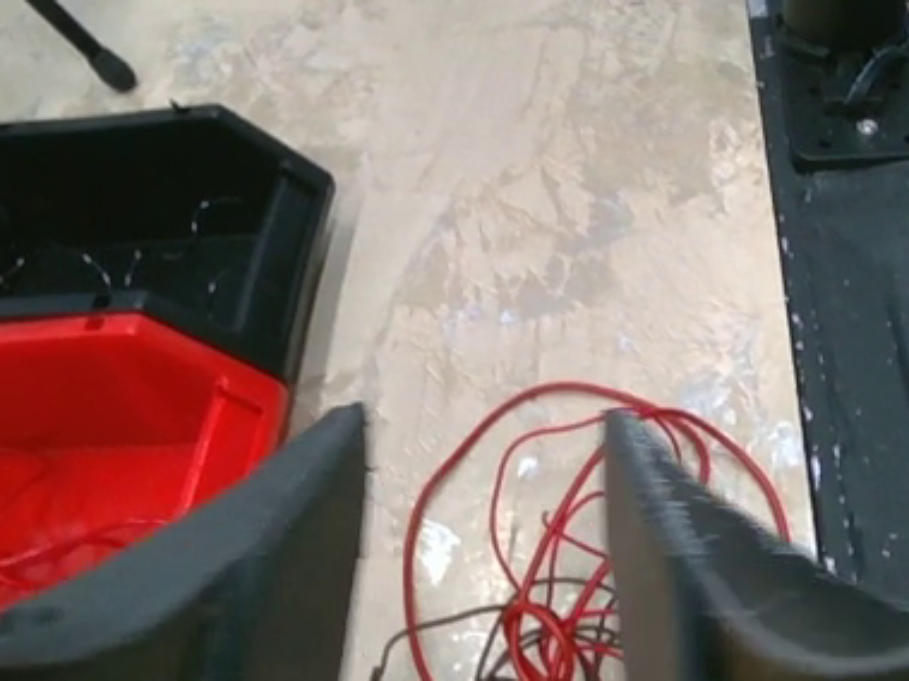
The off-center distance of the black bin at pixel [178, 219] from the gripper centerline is 16.6 centimetres left.
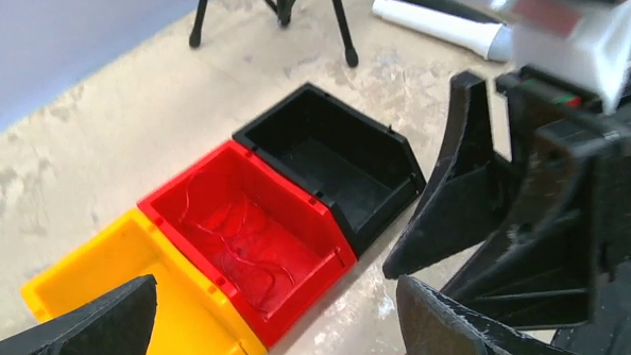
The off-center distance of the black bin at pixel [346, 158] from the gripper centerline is 7.1 centimetres right.
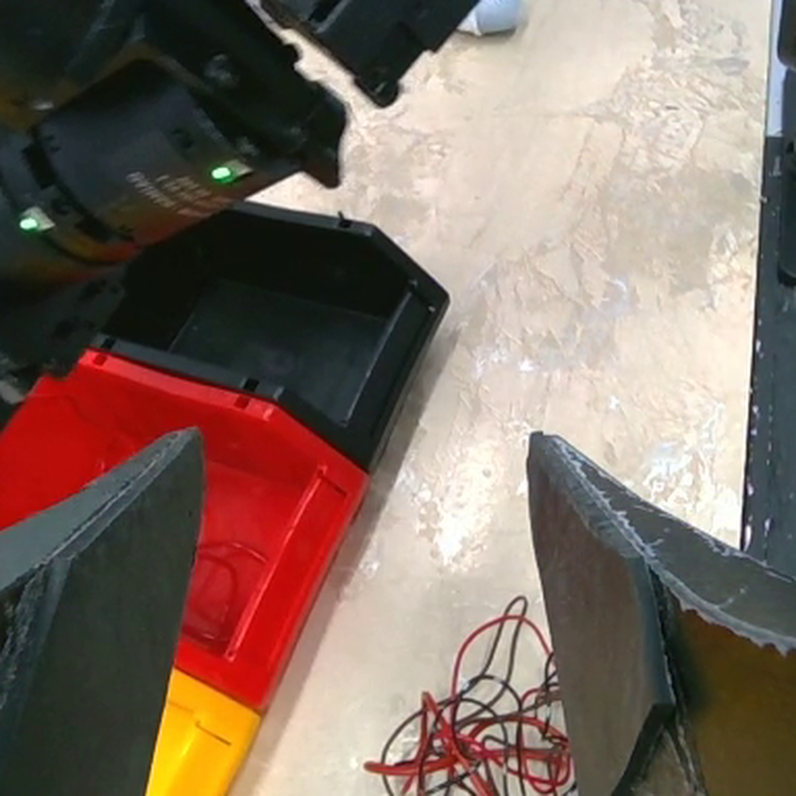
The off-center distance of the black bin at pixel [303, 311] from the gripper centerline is 5.6 centimetres left.
